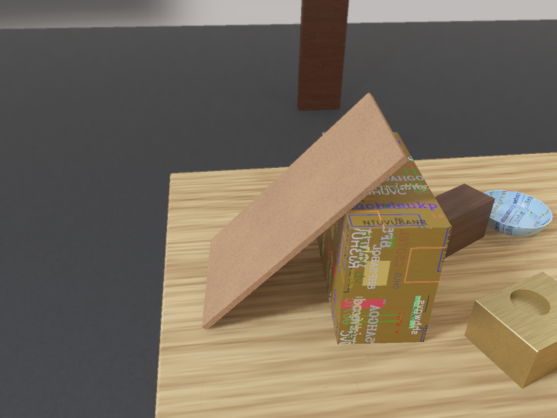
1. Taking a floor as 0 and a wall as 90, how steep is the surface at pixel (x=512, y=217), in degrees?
0
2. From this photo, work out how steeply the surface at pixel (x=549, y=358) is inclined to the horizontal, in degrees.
90
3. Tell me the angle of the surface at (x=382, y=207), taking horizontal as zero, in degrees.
0
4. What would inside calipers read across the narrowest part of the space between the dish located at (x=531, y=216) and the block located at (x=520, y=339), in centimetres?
8.7
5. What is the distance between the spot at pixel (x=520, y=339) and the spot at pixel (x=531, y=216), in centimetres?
20.8
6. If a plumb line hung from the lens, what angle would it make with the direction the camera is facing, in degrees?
57
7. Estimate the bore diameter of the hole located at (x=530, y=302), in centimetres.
2.5
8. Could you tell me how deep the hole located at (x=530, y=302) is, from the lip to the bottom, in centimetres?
0.5
